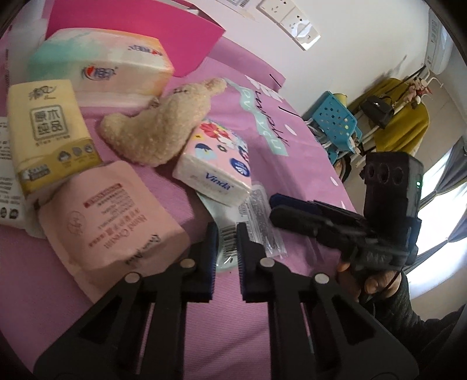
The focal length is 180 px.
- The pink hand-cream pouch lands on which side, right or left, if the image is flipped top-to-bottom?
= left
- If the two vertical halves of the frame changed places, would the pink hand-cream pouch be found to the left of the centre line?
= no
